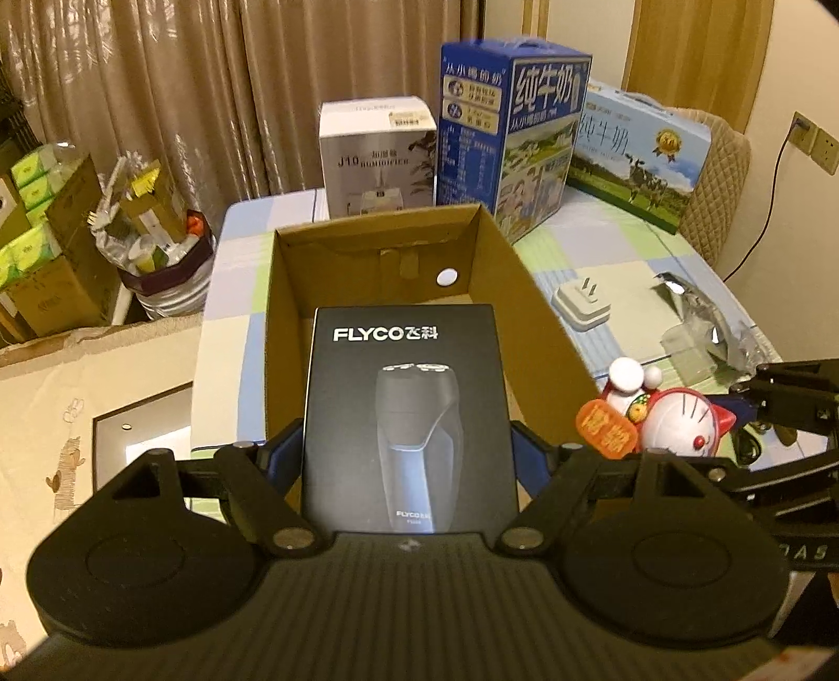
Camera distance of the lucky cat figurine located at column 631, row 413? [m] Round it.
0.15
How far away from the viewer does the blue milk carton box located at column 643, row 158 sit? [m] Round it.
0.54
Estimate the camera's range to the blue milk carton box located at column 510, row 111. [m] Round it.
0.35
